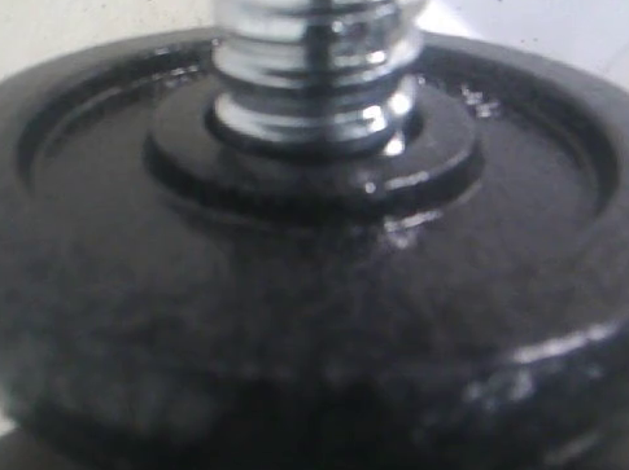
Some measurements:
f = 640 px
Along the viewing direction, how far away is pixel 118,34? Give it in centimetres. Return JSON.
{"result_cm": 25.5}

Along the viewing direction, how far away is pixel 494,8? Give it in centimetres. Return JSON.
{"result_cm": 21.9}

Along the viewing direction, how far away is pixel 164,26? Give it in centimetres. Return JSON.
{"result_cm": 25.1}

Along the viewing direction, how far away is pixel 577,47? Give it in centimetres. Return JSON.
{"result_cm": 21.3}

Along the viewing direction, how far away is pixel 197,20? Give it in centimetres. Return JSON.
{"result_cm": 24.8}

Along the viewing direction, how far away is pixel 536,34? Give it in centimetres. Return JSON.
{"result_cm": 21.6}

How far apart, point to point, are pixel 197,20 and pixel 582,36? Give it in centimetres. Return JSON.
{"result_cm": 14.2}

